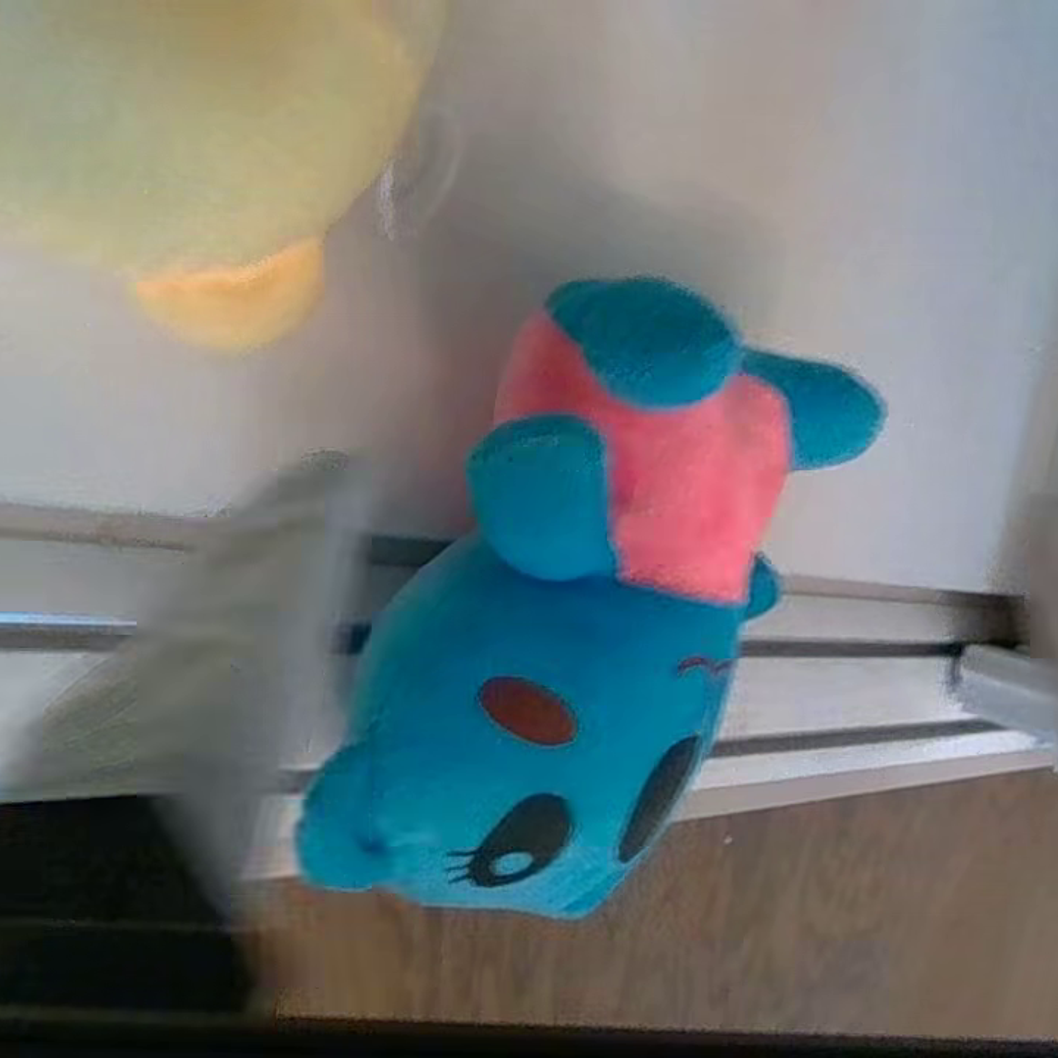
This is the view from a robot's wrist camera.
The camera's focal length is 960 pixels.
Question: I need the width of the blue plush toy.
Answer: 8.1cm

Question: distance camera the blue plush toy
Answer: 22.7cm

